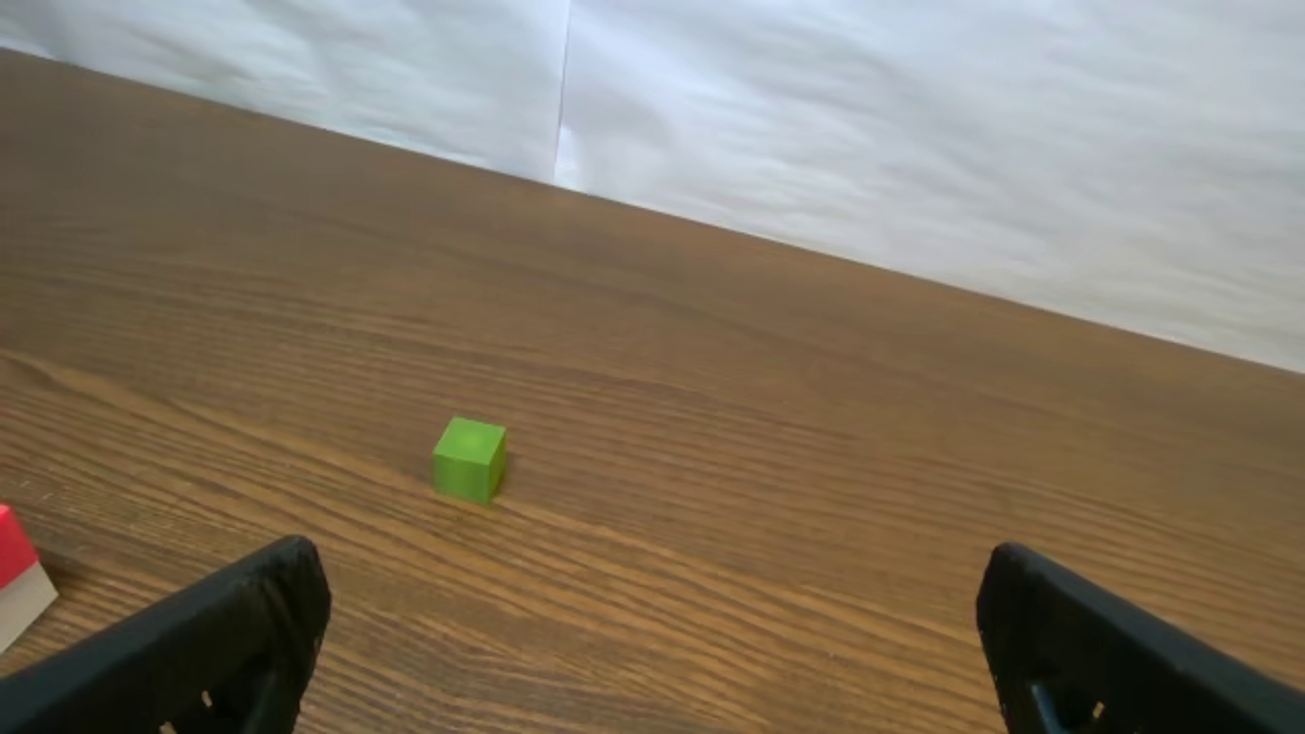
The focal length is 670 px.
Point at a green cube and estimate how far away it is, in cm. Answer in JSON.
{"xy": [467, 457], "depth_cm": 30.5}
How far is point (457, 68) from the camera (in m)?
0.605
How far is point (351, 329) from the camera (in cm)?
40.6
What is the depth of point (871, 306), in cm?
54.2
